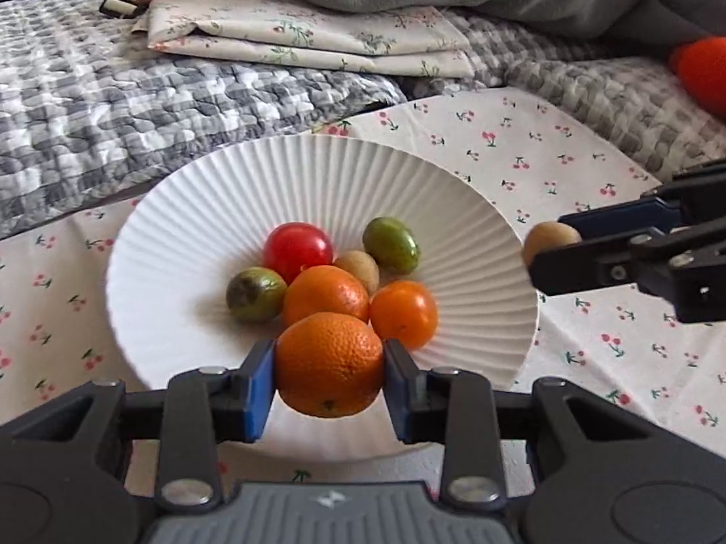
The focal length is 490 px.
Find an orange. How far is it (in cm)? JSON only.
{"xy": [327, 356], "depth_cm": 13.6}
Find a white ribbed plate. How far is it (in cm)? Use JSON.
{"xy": [203, 226], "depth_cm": 27.0}
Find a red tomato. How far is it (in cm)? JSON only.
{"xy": [294, 247], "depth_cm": 25.3}
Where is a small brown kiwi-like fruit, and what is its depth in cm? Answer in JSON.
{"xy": [545, 235], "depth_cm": 17.8}
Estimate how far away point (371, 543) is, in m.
0.051
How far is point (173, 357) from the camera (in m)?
0.198
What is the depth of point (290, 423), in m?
0.180
